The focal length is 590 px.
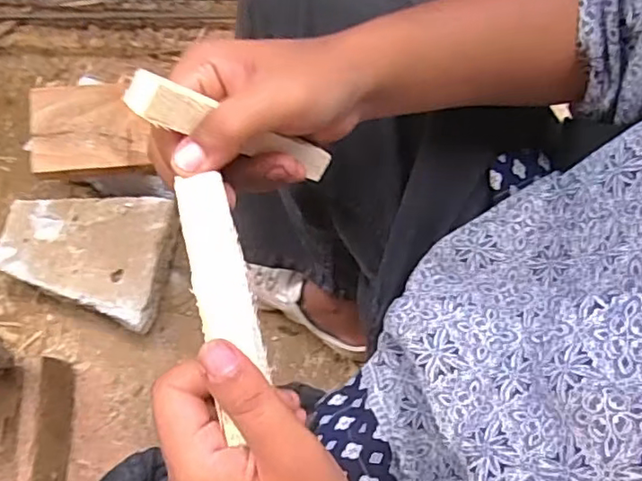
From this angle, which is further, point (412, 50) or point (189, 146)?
point (412, 50)

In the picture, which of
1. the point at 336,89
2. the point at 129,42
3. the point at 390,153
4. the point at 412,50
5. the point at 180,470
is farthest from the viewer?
the point at 129,42

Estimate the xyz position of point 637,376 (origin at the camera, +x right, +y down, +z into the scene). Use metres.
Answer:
(0.133, 0.057, 0.247)

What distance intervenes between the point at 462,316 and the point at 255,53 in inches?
7.85

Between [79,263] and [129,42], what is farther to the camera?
[129,42]

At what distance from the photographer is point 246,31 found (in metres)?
0.476

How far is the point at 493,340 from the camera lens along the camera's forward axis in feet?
1.147

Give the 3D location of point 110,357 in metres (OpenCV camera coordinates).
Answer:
(-0.283, 0.158, 0.786)

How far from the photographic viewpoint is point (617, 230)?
0.989ft

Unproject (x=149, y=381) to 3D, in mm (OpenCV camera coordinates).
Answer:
(-230, 189, 782)

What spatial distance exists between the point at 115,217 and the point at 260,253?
22.6 cm

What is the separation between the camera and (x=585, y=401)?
24.6cm

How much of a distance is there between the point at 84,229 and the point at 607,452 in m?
0.678

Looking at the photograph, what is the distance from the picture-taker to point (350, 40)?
0.325 meters

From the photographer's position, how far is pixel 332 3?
1.368 ft

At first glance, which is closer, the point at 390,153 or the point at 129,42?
the point at 390,153

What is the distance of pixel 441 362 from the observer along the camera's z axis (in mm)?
351

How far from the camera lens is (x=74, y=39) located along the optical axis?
91.9 centimetres

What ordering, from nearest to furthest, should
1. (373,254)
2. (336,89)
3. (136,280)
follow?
(336,89) < (373,254) < (136,280)

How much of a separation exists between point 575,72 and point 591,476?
0.259 metres

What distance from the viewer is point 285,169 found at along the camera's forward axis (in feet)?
1.004

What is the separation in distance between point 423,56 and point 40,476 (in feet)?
2.038

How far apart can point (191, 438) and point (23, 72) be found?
84.3 centimetres
